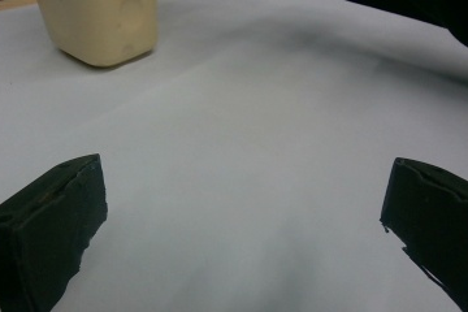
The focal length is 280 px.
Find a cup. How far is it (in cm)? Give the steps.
Pixel: (102, 30)
Edge pixels: (48, 33), (156, 33)
Size in the image = 156 - 48 = 108 px
True size ≈ 9.7 cm
Depth = focal length × true size / size in the image = 280 × 9.7 / 108 = 25.1 cm
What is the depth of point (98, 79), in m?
0.248
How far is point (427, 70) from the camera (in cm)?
33.7
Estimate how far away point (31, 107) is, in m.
0.213
